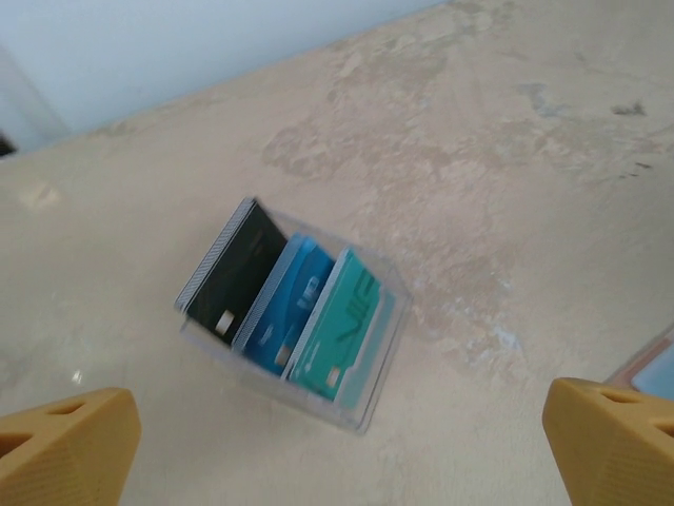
Operator: nearer the camera? point (611, 478) or point (487, 245)
A) point (487, 245)
B) point (611, 478)
Robot: B
Operator: From where this photo was taken, how far away is point (171, 298)?
A) 17.6 cm
B) 32.8 cm
C) 61.1 cm
D) 9.5 cm
Robot: B
Operator: I'd like the distance from the camera to point (295, 412).
A) 27.3 cm
B) 8.3 cm
C) 15.0 cm
D) 49.7 cm
Robot: A
Operator: Guess how far point (598, 228) is from the lens.
A) 12.2 cm
B) 33.1 cm
C) 20.1 cm
Robot: B
